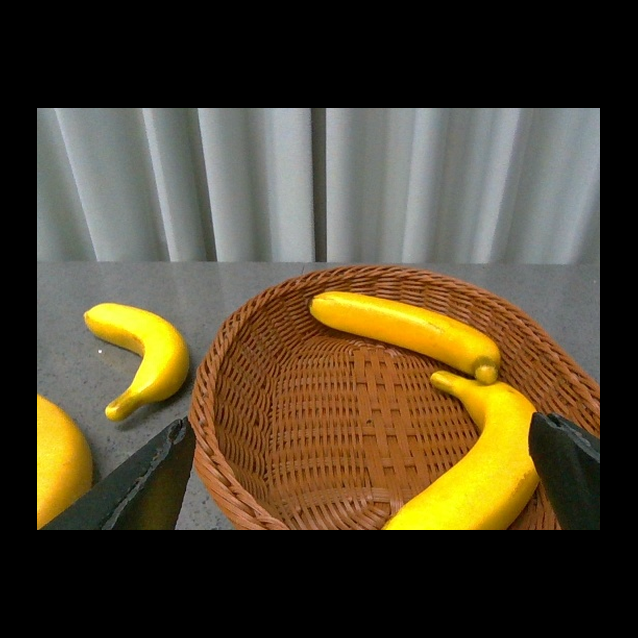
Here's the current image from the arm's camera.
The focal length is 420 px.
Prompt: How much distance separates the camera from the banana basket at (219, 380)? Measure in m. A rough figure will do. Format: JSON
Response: {"value_m": 0.28}

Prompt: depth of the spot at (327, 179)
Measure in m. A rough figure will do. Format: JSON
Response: {"value_m": 0.60}

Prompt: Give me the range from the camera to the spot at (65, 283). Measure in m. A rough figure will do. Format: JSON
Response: {"value_m": 0.58}

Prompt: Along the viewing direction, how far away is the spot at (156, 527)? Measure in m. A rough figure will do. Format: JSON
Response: {"value_m": 0.08}

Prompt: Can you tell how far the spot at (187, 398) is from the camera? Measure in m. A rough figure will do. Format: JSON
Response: {"value_m": 0.35}

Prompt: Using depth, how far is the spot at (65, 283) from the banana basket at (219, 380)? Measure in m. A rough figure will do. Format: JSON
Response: {"value_m": 0.42}

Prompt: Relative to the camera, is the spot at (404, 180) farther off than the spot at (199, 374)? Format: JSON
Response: {"value": true}

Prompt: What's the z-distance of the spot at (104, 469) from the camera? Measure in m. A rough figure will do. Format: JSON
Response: {"value_m": 0.29}

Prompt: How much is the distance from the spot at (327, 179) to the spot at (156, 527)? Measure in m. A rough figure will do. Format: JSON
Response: {"value_m": 0.57}

